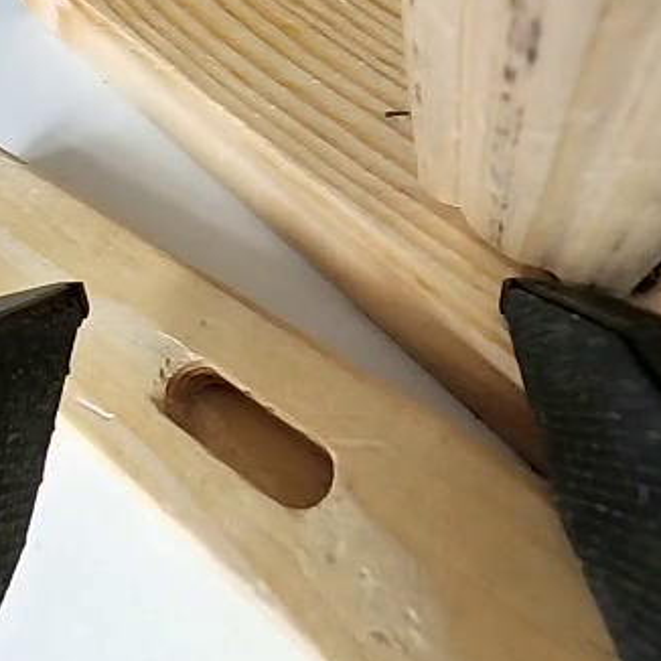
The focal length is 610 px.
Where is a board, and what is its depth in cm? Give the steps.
Pixel: (410, 550)
Edge pixels: (185, 525), (336, 358)
Size in the image = √((336 - 185)² + (525 - 358)²) = 225 px
Physical size ≈ 3.6 cm
Distance = focal length × physical size / size in the image = 610 × 3.6 / 225 = 9.8 cm
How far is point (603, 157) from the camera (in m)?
0.073
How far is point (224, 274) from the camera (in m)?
0.140
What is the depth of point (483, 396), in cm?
11.1
